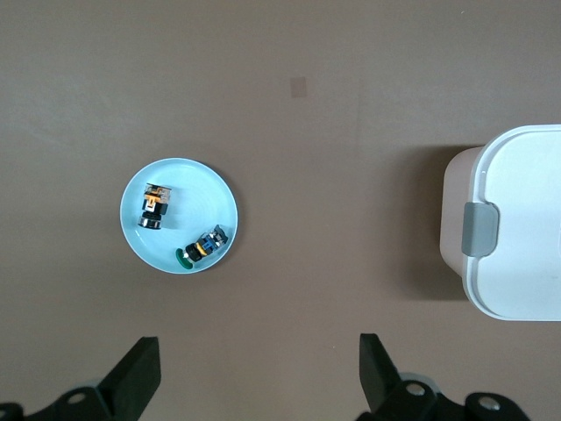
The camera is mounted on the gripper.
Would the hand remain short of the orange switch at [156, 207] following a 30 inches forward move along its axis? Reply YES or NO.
NO

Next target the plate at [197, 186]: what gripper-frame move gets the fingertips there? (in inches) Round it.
left: 5 inches, up: 3 inches, forward: 15 inches

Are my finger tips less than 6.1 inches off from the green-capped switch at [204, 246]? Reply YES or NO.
NO

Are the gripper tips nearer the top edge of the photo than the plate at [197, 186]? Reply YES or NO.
NO

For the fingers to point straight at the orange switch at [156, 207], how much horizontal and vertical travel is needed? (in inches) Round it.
left: 7 inches, up: 2 inches

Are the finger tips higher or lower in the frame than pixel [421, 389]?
higher

